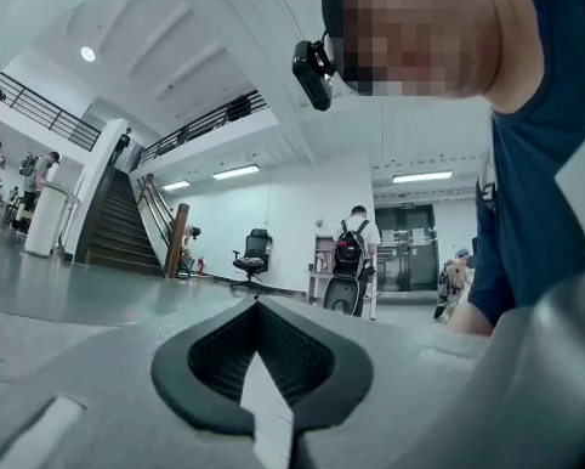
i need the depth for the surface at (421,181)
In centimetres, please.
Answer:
398.2 cm
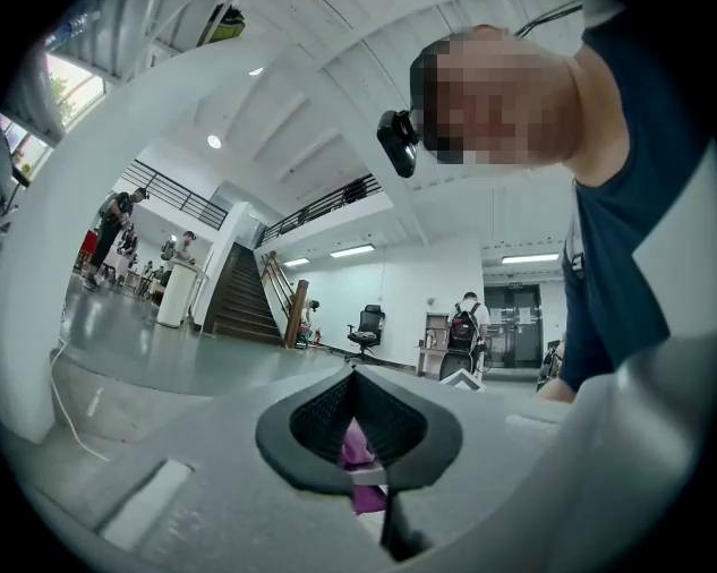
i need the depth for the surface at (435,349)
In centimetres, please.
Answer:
242.7 cm
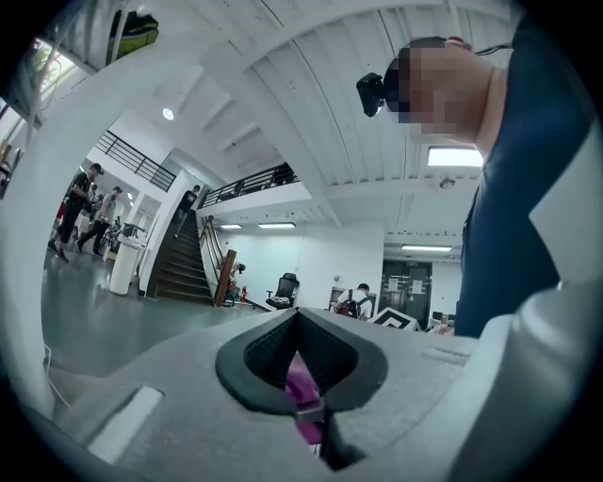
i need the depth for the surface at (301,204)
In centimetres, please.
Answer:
267.9 cm
